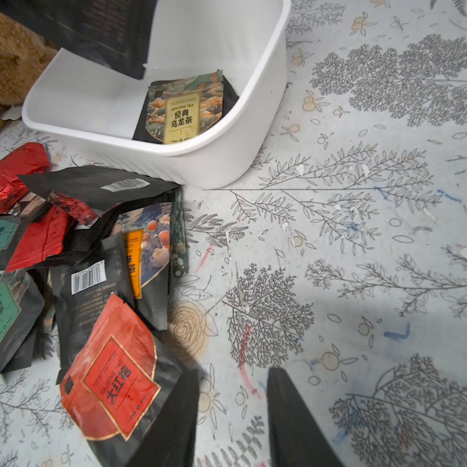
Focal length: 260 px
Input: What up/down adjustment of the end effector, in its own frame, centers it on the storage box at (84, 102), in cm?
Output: For the arm to point straight at the storage box at (84, 102), its up/down shift in gripper coordinates is 7.9 cm up.
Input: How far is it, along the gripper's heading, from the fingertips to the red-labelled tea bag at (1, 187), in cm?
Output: Estimated 21.6 cm.
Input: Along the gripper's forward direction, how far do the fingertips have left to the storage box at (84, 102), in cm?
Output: 26.7 cm in the pointing direction.
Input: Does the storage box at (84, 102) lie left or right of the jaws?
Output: Should be left.
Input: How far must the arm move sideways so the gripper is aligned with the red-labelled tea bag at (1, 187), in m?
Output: 0.259 m to the left to line up with the red-labelled tea bag at (1, 187).
